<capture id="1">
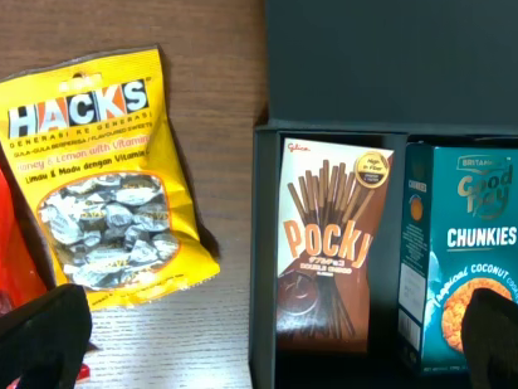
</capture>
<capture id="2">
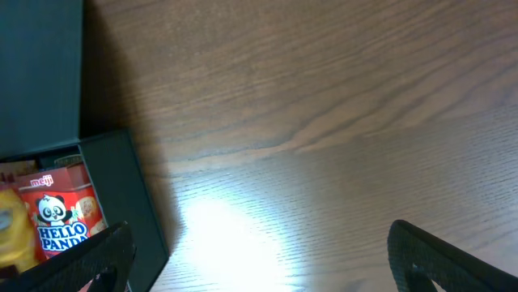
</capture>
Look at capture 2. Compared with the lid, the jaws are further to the right in the image.
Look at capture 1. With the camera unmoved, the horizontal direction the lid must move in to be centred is left.
